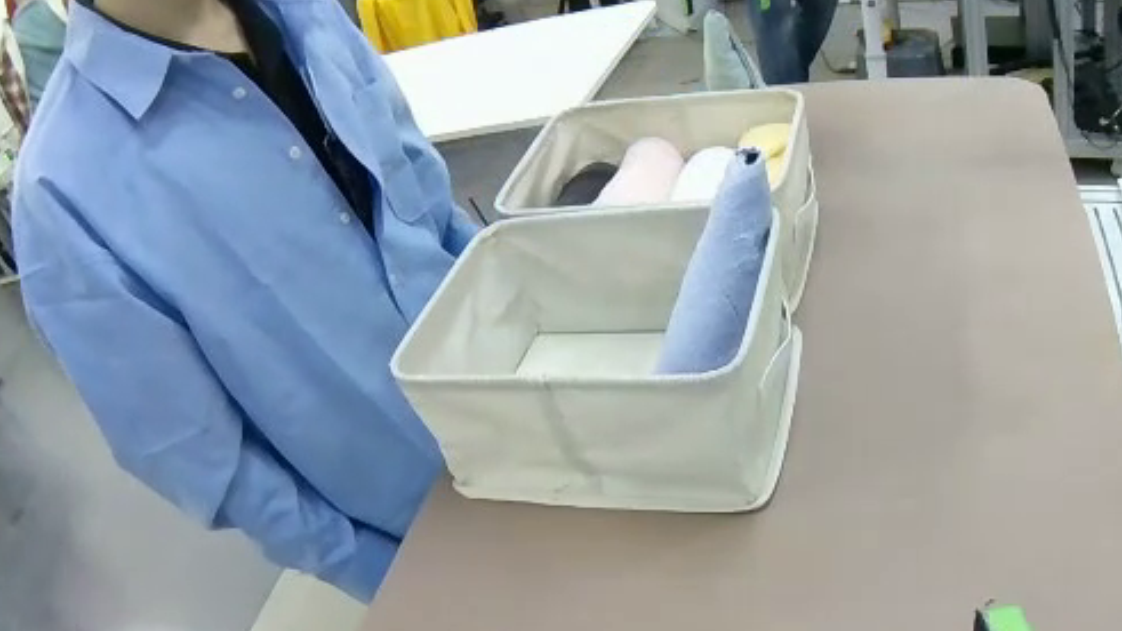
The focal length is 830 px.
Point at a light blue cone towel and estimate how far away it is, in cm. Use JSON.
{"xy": [718, 266], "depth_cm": 62.9}
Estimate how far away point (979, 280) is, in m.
0.76
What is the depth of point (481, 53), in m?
1.71
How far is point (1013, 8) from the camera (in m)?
2.67
